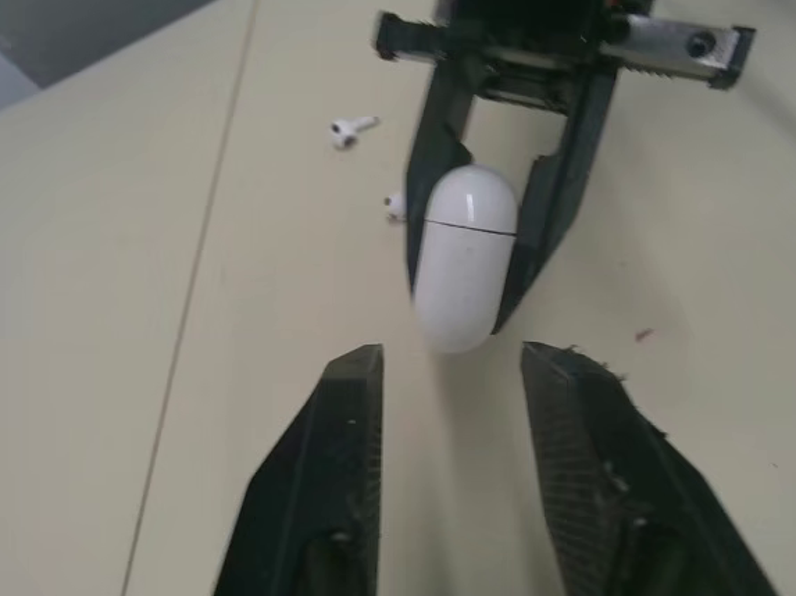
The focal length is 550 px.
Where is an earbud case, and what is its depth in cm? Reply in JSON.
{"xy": [461, 254], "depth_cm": 12.7}
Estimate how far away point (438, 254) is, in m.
0.129
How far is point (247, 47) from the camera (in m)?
0.467
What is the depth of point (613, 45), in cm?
13.3
